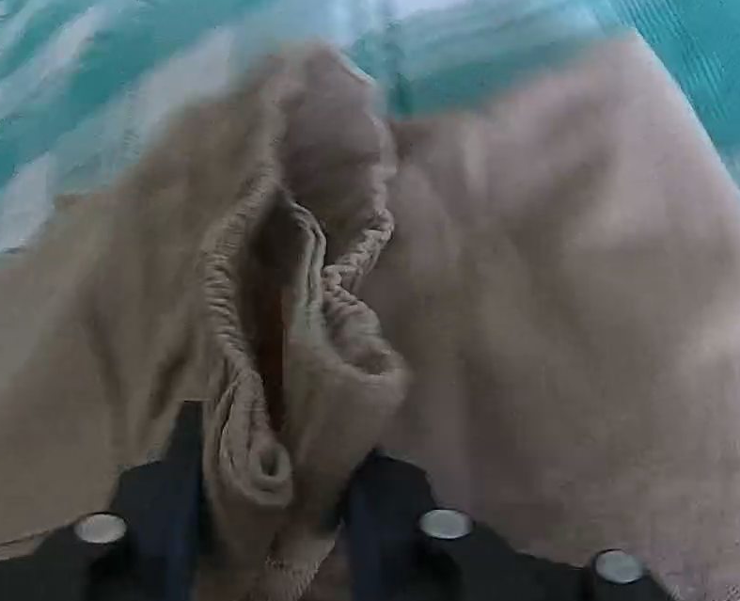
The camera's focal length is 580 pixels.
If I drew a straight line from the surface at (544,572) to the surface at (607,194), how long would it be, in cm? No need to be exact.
10 centimetres
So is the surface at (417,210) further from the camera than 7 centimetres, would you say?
Yes
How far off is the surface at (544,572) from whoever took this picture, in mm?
77 millimetres
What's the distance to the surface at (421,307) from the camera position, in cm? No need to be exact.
15 centimetres
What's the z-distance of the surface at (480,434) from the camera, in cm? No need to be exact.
13 centimetres
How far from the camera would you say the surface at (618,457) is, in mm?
110 millimetres
